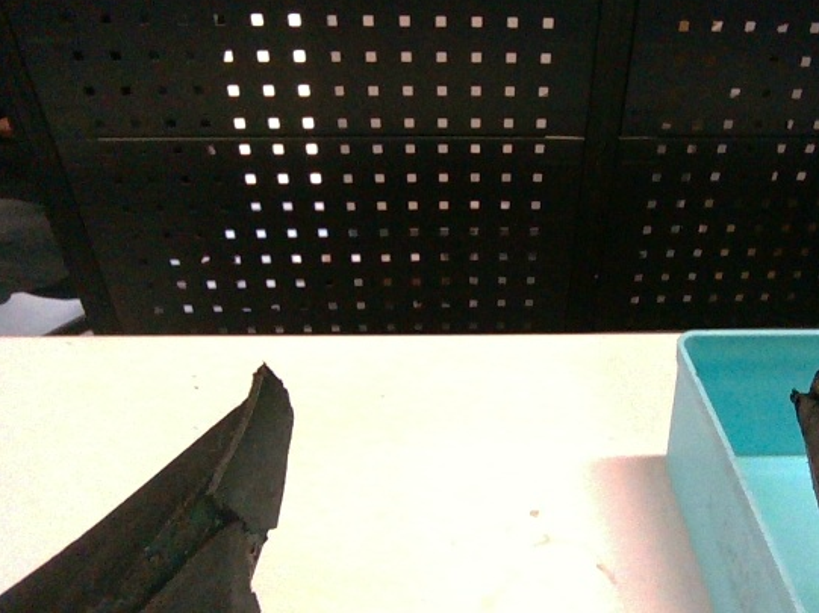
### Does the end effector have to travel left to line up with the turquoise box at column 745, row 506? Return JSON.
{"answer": false}

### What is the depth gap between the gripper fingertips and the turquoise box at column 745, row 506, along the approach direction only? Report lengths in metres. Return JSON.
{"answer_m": 0.10}

